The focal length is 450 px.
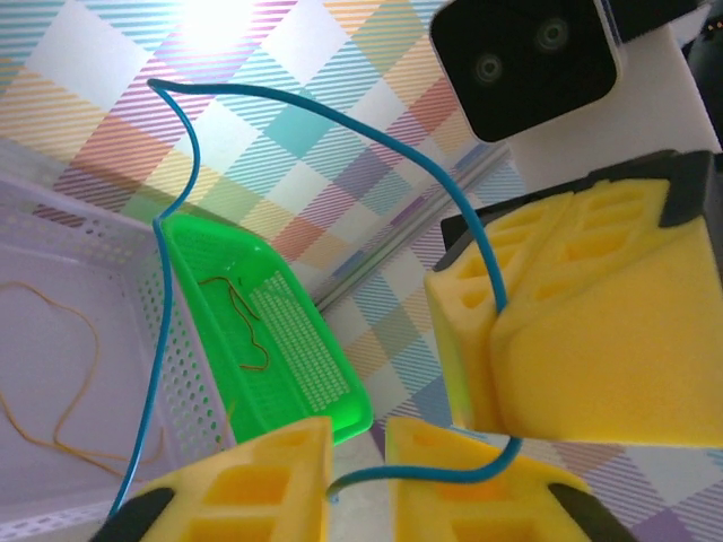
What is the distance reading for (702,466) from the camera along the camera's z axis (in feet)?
2.018

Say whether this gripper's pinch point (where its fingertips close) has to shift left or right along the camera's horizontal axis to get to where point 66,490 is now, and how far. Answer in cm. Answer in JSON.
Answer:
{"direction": "left", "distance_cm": 24.5}

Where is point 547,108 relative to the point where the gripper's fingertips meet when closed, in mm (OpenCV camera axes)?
(52, -80, 29)

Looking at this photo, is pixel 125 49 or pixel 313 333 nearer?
pixel 125 49

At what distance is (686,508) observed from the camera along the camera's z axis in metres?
0.619

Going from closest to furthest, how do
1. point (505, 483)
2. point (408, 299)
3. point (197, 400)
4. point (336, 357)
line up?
point (505, 483) < point (197, 400) < point (336, 357) < point (408, 299)

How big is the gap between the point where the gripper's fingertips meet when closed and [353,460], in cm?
69.0

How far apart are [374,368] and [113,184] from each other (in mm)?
606

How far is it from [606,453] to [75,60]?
0.885 meters

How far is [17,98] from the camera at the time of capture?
1.518ft

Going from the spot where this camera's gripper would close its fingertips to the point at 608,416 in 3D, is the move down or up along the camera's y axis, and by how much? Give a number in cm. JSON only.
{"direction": "up", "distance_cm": 1.6}

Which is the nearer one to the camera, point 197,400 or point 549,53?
point 549,53

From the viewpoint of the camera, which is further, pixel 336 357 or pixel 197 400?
pixel 336 357

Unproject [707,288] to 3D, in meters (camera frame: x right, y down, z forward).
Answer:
(0.046, 0.002, 0.057)

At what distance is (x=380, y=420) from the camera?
0.911 meters

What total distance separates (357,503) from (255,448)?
2.177ft

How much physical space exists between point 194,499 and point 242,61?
1.883 ft

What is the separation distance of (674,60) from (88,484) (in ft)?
1.590

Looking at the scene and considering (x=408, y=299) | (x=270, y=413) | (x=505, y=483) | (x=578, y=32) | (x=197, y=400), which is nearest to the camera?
(x=505, y=483)

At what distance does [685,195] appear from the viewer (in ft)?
0.242

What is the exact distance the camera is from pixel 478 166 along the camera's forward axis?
0.904 meters

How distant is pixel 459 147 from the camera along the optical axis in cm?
86.3

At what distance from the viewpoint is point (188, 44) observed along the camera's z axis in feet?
1.639

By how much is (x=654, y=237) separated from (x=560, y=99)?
69 millimetres

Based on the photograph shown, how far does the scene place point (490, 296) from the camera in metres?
0.073

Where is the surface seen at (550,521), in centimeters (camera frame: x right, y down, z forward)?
(2.5, 3.2, 5.6)

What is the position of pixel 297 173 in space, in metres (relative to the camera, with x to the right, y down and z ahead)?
(-0.094, -0.162, 0.723)
